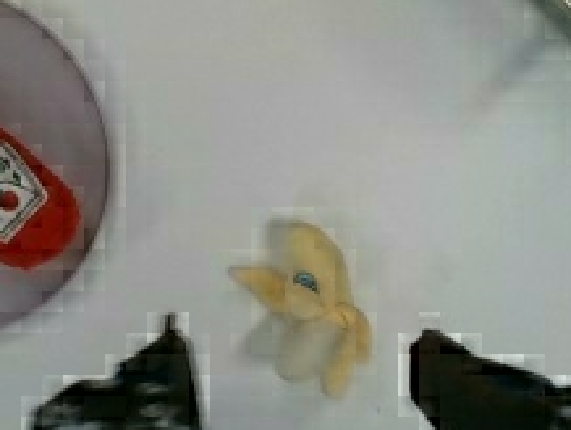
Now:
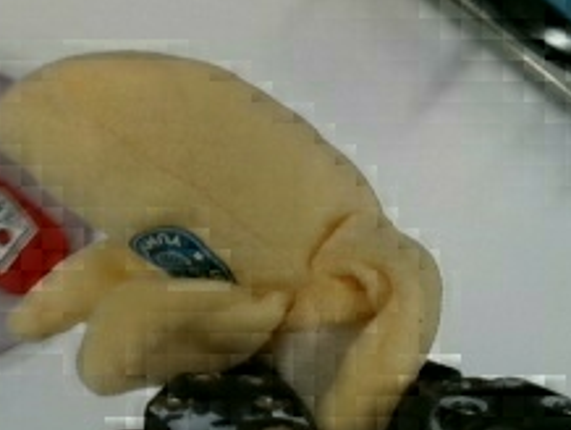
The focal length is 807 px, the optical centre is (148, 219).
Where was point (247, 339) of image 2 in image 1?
moved
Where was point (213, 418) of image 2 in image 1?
on the gripper
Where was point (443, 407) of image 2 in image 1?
on the gripper
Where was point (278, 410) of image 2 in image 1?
on the gripper
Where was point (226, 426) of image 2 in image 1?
on the gripper
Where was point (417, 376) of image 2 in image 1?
on the gripper
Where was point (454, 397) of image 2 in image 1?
on the gripper
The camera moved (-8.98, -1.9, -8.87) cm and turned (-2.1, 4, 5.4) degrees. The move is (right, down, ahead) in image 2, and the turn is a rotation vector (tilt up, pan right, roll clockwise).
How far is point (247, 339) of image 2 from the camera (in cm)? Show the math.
In image 1: it moved, so can't triangulate
Depth ≈ 15.5 cm
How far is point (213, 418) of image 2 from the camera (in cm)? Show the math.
In image 1: it moves with the camera, so can't triangulate
Depth ≈ 12.0 cm
